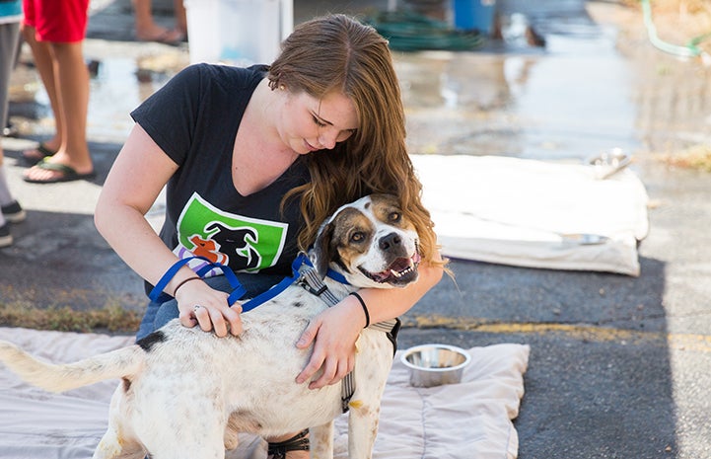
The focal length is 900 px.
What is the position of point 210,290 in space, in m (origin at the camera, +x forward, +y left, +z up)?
(2.67, 0.43, -0.18)

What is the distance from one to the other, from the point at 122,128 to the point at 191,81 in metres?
5.08

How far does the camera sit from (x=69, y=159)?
6535 millimetres

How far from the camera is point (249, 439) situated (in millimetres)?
3479

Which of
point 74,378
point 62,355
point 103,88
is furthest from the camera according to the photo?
point 103,88

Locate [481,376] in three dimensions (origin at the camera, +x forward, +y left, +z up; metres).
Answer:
(3.94, -0.56, -0.65)

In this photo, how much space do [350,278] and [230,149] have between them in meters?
0.60

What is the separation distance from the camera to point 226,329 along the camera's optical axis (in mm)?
2561

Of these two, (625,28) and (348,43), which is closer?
(348,43)

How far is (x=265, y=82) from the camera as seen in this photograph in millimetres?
3018

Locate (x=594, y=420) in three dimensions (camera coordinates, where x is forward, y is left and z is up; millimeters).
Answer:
(3705, -988, -788)

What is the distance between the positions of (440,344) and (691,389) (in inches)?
44.3

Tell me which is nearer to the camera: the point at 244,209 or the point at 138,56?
the point at 244,209

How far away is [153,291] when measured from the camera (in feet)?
9.12

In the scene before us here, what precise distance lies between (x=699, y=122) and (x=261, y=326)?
6.76 metres

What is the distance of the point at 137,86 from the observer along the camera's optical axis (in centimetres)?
915

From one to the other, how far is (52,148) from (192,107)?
14.3 ft

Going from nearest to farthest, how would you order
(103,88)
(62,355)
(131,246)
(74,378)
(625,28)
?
(74,378) < (131,246) < (62,355) < (103,88) < (625,28)

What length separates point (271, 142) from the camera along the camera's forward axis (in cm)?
302

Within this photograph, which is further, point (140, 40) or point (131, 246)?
point (140, 40)

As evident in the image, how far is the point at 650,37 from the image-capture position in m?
12.5

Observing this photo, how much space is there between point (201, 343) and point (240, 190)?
26.0 inches

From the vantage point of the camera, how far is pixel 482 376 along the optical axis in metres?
3.93
